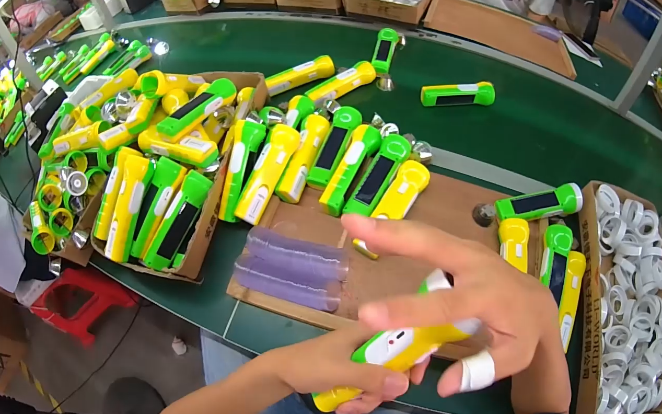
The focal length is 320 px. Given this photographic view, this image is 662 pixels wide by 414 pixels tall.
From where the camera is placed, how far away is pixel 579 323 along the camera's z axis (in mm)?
402

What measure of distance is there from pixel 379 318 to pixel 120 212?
1.399 ft

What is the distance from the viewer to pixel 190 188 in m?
0.45

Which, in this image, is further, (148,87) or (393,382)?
(148,87)

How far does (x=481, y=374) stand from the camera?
155 millimetres

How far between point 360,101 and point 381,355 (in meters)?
0.57

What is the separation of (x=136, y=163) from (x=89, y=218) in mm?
171

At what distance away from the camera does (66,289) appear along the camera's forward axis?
1.12m

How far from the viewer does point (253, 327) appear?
0.50 metres

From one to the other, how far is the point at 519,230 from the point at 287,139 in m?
0.40

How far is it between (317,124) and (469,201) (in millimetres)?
295

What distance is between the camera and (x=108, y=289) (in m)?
1.01

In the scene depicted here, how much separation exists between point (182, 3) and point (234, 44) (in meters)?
0.61

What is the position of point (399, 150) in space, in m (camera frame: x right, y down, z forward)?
(0.113, -0.094, 0.524)

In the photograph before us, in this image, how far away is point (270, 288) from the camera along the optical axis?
43.6cm

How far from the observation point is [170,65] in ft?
3.74

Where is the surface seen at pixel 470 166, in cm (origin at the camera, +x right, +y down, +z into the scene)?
(24.8, -7.4, 53.6)

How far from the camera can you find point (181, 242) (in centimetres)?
45.3

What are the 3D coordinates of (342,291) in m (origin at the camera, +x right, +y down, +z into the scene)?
(0.017, 0.123, 0.459)
